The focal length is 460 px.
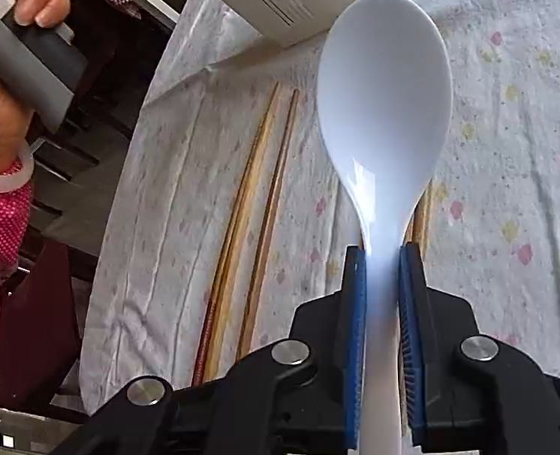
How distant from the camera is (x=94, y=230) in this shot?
2342mm

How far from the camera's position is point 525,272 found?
0.599 feet

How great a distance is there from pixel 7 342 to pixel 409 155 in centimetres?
176.7

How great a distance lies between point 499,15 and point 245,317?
9.64 inches

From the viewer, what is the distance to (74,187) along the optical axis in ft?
9.173

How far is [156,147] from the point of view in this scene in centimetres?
46.4

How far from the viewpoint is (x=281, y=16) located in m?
0.327

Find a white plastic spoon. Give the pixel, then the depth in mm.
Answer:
(383,98), 132 mm

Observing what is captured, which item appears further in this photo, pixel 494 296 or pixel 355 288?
pixel 494 296

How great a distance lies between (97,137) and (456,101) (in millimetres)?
2922

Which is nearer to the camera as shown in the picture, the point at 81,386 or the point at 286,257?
the point at 286,257

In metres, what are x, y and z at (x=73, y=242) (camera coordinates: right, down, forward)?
(-1.215, 0.128, 2.521)

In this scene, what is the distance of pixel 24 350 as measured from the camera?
1.375 m

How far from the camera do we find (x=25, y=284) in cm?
150.4

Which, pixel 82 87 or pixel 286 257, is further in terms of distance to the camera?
pixel 82 87

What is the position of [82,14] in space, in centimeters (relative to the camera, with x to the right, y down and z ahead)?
(-86.1, -82.4, 165.6)

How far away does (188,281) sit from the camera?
0.348m

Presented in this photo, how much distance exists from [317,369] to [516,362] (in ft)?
0.121
